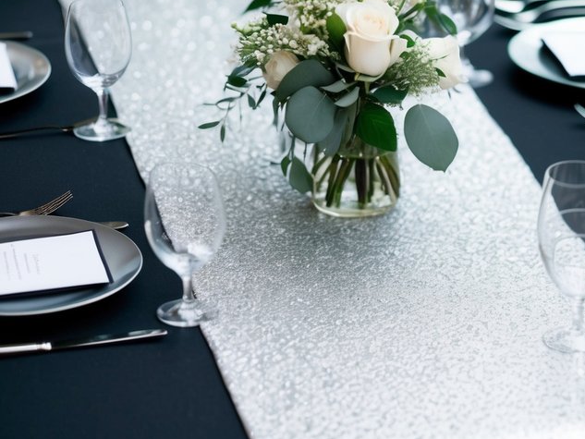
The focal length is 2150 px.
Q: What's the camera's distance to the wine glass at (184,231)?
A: ~2036 mm
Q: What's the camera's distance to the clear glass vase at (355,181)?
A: ~2293 mm
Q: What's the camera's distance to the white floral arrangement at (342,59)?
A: ~2166 mm
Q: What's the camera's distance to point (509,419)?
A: ~1999 mm
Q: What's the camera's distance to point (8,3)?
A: ~2825 mm
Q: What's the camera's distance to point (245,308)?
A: ~2147 mm
